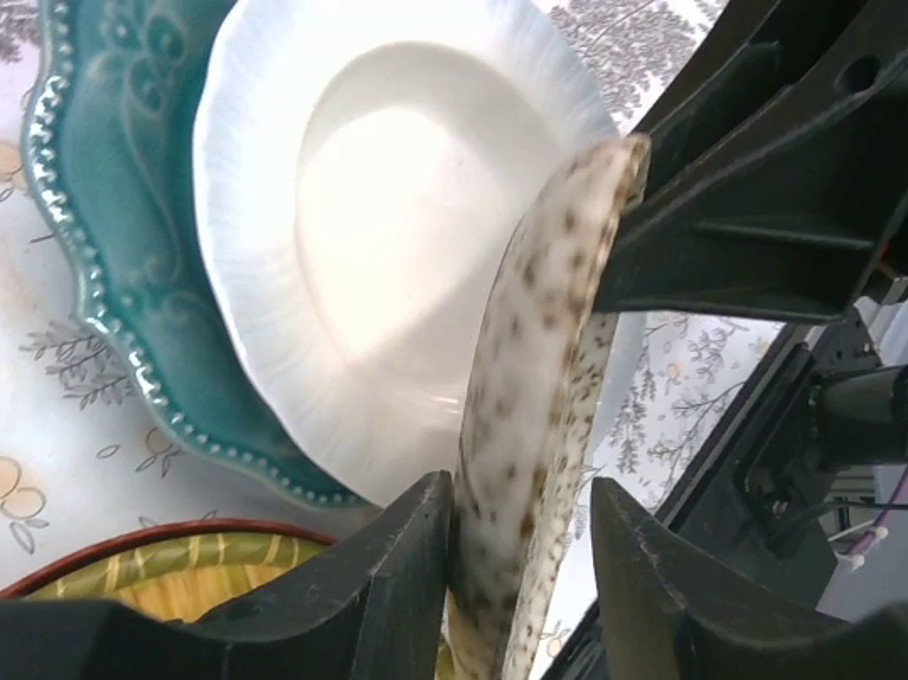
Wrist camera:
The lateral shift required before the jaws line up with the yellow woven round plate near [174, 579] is 10cm to the left.
